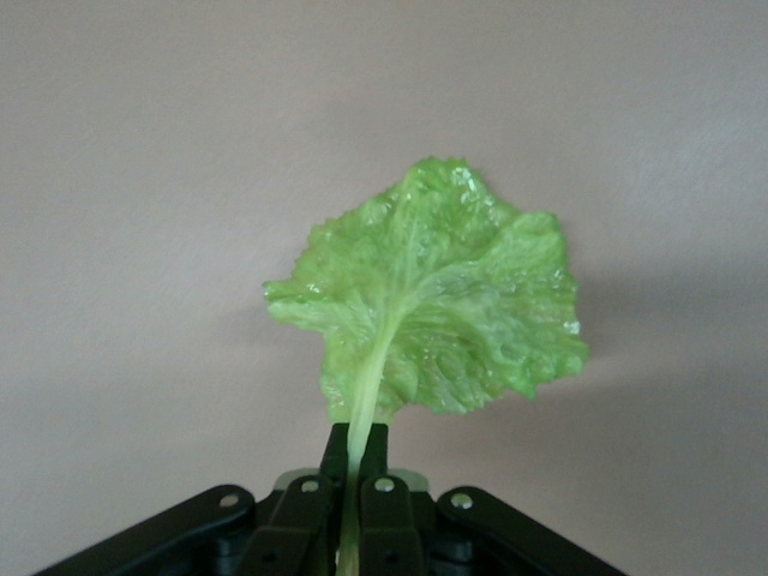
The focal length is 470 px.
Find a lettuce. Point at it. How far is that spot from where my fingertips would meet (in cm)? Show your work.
Where the fingertips would meet: at (358, 469), depth ≈ 16.4 cm
Lettuce: at (436, 291), depth ≈ 16.2 cm
Ahead = object depth − fingertip depth = 16.2 − 16.4 = -0.2 cm
Right of the fingertips ≈ 2.7 cm
Down from the fingertips ≈ -6.3 cm
Total distance = √(ahead² + right² + down²) = √((-0.2)² + 2.7² + (-6.3)²) = 6.9 cm
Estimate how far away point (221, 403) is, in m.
0.247
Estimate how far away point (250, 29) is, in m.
0.239
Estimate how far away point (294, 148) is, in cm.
23.8
